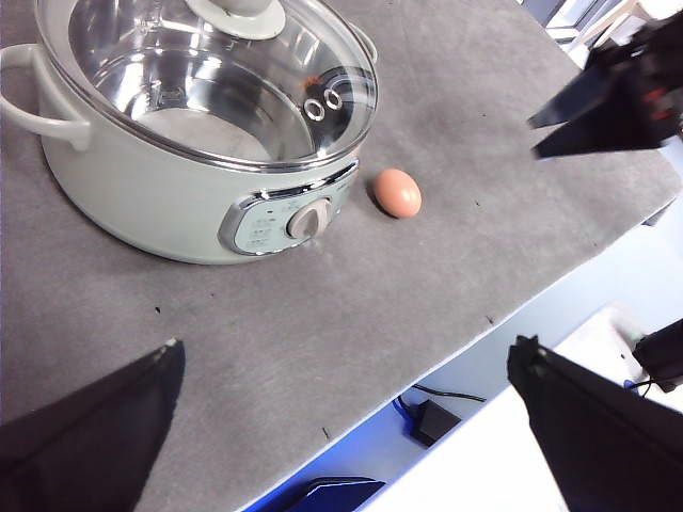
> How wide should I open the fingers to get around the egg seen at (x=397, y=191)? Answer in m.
About 0.059 metres
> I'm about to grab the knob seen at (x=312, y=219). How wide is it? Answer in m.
About 0.038 metres
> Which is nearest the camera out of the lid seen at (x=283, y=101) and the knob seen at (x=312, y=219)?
The knob
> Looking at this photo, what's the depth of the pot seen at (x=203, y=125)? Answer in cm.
About 46.9 centimetres
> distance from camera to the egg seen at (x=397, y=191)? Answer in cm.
About 52.0 centimetres
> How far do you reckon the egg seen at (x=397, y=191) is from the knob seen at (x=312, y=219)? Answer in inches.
About 7.1 inches
